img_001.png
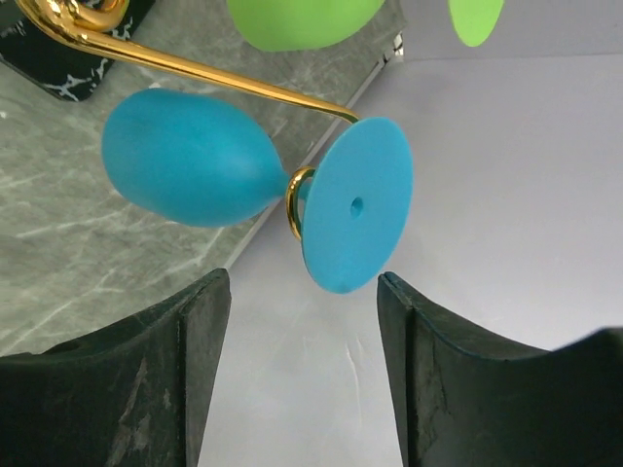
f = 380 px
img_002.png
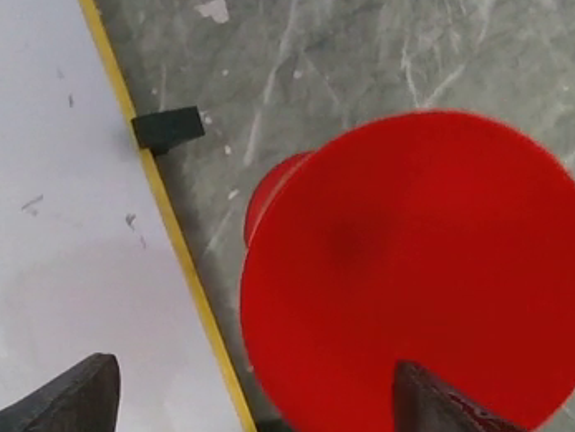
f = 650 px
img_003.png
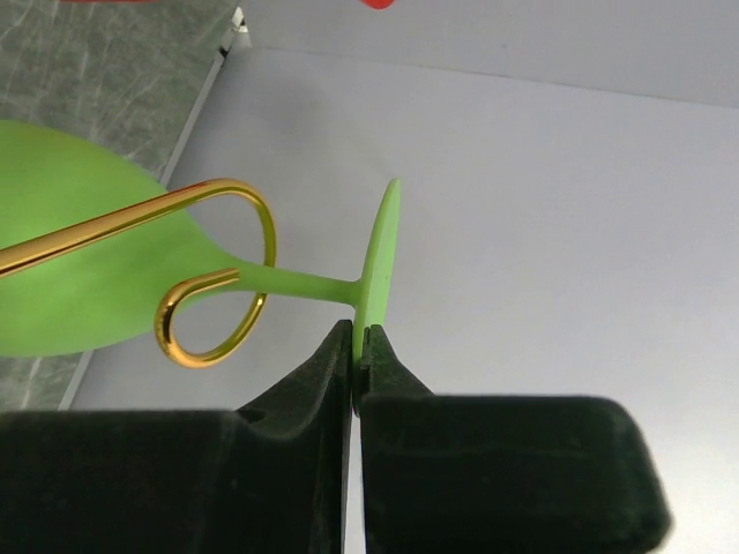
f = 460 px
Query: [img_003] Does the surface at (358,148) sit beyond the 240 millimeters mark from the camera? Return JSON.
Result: {"result": true}
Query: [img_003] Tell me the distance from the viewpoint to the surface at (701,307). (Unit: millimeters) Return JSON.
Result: {"result_mm": 344}
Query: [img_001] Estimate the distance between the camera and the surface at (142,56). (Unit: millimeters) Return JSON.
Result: {"result_mm": 90}
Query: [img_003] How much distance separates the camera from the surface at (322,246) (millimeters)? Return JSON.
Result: {"result_mm": 436}
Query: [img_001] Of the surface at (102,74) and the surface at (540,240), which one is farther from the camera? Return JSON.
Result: {"result": "surface at (540,240)"}
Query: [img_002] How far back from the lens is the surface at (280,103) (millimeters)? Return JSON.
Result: {"result_mm": 305}
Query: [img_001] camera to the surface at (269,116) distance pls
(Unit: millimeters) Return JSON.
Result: {"result_mm": 468}
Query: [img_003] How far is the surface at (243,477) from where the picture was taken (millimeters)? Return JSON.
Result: {"result_mm": 35}
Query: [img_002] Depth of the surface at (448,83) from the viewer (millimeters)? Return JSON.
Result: {"result_mm": 310}
